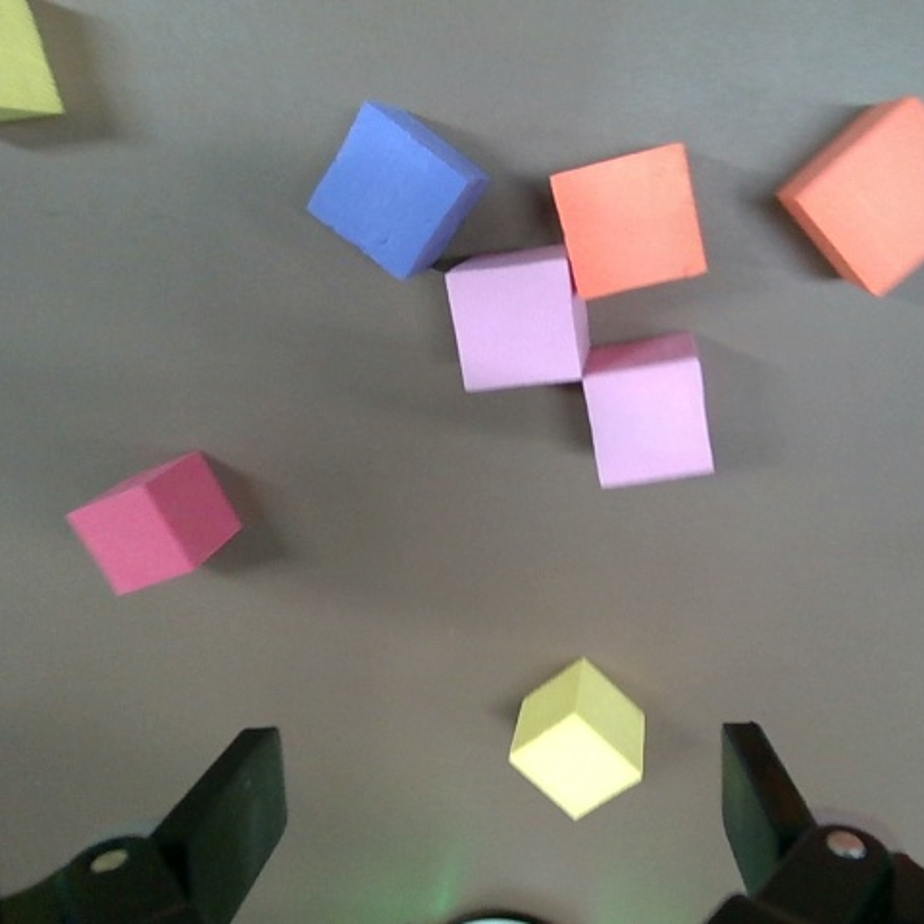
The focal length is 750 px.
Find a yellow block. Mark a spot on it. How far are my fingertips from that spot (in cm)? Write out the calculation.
Where the fingertips would meet: pixel (504, 736), depth ≈ 16.4 cm
Yellow block: pixel (576, 738), depth ≈ 46.3 cm
Ahead = object depth − fingertip depth = 46.3 − 16.4 = 29.9 cm
Right of the fingertips ≈ 2.5 cm
Down from the fingertips ≈ 11.0 cm
Total distance = √(ahead² + right² + down²) = √(29.9² + 2.5² + 11.0²) = 32.0 cm
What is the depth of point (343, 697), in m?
0.547
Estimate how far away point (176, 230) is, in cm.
43.1
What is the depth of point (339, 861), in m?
0.614
